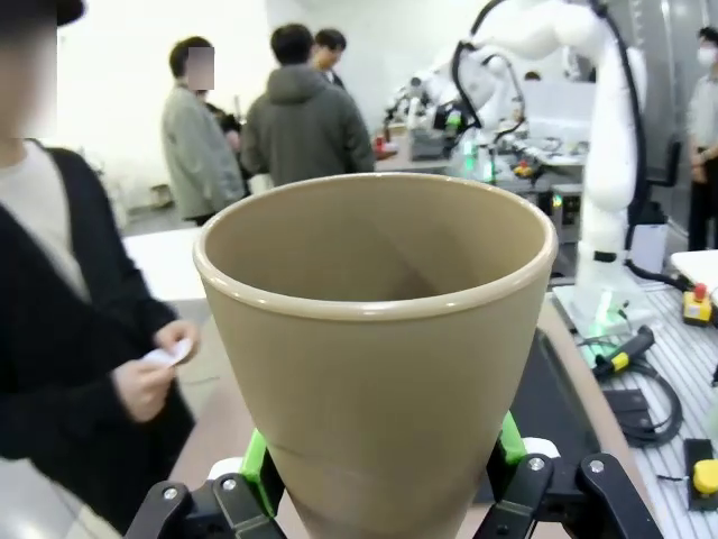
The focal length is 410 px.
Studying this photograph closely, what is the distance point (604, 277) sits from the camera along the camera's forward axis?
2.468 feet

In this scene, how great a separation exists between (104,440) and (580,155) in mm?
2329

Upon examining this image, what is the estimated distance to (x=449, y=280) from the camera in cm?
12.1

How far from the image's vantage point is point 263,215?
10.5 cm

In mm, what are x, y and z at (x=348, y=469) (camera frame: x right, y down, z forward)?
(-1, 40, 79)

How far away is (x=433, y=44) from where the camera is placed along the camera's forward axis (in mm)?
3698

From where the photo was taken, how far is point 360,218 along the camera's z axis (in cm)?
12.0

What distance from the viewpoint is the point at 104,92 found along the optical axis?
3.376 meters

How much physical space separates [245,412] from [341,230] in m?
0.490

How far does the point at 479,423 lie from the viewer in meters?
0.078

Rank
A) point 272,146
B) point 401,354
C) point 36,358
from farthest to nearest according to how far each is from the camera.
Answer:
point 272,146, point 36,358, point 401,354

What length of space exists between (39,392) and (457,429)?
1.940 ft

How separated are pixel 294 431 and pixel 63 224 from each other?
0.627m

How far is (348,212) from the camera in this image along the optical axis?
11.9 cm

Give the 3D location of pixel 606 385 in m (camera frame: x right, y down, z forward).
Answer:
(0.451, 0.190, 0.607)

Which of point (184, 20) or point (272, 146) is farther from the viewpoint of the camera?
point (184, 20)

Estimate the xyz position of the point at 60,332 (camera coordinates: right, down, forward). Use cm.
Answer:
(-41.5, 7.8, 47.2)

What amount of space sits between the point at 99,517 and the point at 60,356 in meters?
0.343

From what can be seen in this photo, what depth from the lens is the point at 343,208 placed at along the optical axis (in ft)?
0.389

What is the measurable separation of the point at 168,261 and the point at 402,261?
111.9 centimetres

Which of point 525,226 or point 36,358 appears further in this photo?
point 36,358

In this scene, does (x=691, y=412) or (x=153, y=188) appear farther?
(x=153, y=188)

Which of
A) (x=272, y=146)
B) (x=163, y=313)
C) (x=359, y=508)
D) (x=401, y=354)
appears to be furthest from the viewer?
(x=272, y=146)
